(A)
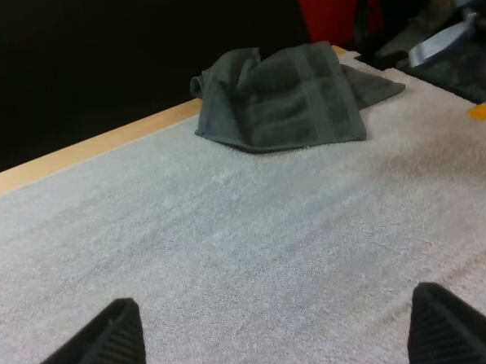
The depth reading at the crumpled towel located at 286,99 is 29.3 inches.
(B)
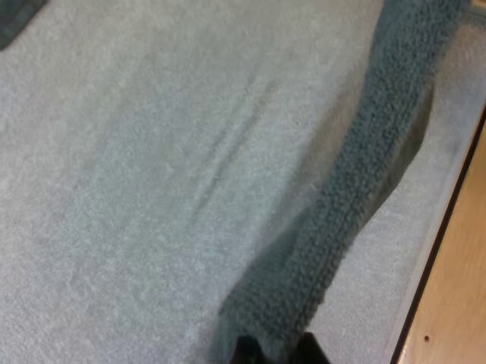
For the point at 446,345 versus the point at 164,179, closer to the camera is the point at 446,345.
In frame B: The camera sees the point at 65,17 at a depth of 20.3 inches.
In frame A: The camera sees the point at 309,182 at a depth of 24.2 inches.
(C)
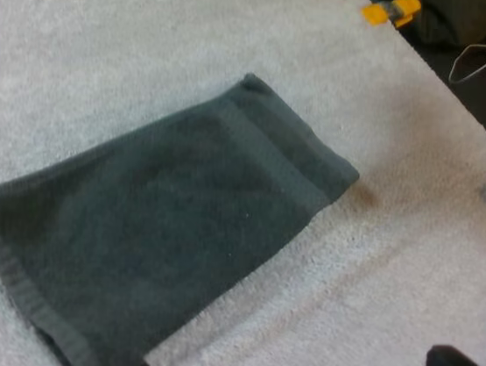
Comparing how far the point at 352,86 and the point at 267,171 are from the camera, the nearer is the point at 267,171.
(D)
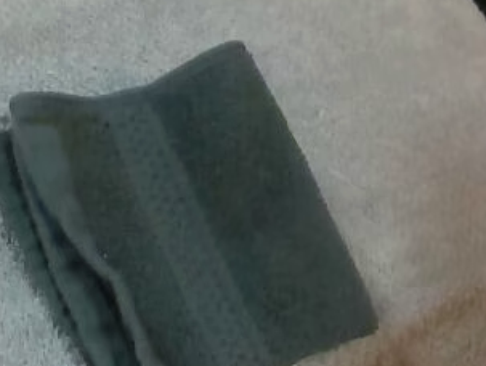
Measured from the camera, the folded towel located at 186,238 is 18.1 inches away.
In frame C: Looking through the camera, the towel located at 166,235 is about 15.2 inches away.
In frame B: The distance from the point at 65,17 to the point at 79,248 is 10.4 inches.
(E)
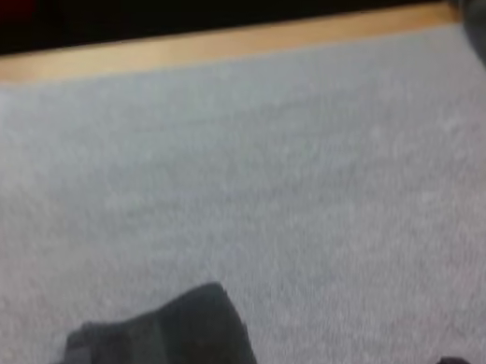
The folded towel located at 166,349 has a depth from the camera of 16.1 inches.
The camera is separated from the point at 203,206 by 18.9 inches.
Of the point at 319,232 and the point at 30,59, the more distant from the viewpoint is the point at 30,59.
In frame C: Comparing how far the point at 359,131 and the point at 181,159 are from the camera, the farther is the point at 359,131.
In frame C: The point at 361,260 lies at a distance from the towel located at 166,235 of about 6.3 inches.
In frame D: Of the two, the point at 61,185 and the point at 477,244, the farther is the point at 477,244.
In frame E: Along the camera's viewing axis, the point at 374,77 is 21.7 inches out.
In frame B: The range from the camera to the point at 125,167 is 17.8 inches.
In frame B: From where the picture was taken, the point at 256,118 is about 18.1 inches away.
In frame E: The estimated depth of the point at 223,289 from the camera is 17.1 inches.
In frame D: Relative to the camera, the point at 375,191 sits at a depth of 21.8 inches.
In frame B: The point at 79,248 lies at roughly 16.9 inches from the camera.
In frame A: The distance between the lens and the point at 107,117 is 30.0 inches.
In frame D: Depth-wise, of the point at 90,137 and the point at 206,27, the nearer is the point at 90,137.
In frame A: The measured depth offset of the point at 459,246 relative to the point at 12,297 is 3.0 inches.
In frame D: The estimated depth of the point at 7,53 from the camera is 18.1 inches.
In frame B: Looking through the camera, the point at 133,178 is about 17.7 inches away.
